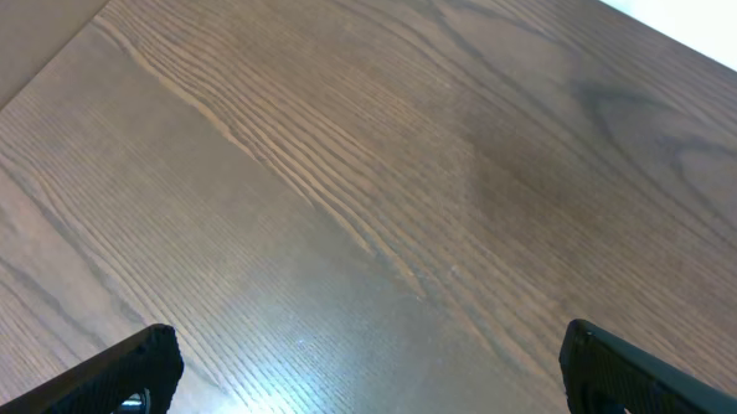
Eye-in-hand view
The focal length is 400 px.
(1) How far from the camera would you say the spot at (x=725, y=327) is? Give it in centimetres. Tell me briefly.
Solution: The estimated depth of the spot at (x=725, y=327) from the camera is 33.7 centimetres.
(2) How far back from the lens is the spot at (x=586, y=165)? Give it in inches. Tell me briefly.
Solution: From where the picture was taken, the spot at (x=586, y=165) is about 15.0 inches away.
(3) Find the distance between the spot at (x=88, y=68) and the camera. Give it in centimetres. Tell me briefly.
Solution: From the viewpoint of this photo, the spot at (x=88, y=68) is 47.1 centimetres away.
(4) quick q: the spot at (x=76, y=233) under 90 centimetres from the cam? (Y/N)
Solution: Y.
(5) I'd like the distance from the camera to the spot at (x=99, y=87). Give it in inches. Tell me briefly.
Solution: Measured from the camera, the spot at (x=99, y=87) is 18.2 inches away.
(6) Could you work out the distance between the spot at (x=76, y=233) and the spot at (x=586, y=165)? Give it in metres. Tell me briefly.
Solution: From the spot at (x=76, y=233) to the spot at (x=586, y=165) it is 0.524 metres.
